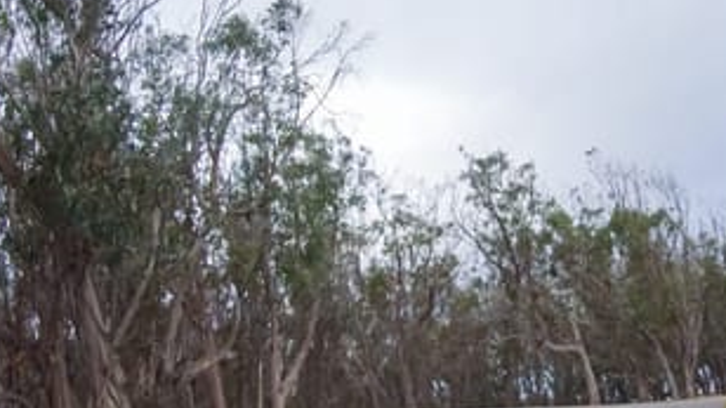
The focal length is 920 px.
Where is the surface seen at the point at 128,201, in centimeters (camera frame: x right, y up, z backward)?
(-411, 2, -1707)

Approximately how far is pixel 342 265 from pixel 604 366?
1908 centimetres

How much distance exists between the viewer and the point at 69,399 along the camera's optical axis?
19.5 metres

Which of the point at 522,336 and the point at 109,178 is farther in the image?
the point at 522,336

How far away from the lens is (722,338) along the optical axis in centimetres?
4355

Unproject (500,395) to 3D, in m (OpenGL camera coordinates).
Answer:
(8.28, -11.49, -54.47)

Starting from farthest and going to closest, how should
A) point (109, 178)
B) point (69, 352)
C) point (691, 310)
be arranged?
point (691, 310)
point (69, 352)
point (109, 178)

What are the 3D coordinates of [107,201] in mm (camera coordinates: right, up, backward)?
(-4372, 13, -16696)

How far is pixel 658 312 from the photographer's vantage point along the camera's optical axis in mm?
40346

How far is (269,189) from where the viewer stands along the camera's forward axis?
79.4ft

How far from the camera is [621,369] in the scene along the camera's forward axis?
47897 millimetres

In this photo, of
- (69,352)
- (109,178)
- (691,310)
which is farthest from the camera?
(691,310)

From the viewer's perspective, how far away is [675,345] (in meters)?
42.3

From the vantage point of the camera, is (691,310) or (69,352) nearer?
(69,352)

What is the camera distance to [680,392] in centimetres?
4125

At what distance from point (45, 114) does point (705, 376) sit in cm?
4062

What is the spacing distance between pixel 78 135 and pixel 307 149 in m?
8.78

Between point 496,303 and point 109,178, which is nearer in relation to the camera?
point 109,178

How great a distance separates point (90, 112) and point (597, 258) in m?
29.7

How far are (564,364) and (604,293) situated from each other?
8.97m

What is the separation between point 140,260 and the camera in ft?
73.3

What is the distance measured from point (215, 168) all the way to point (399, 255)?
60.6 feet

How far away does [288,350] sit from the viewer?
39.7 metres
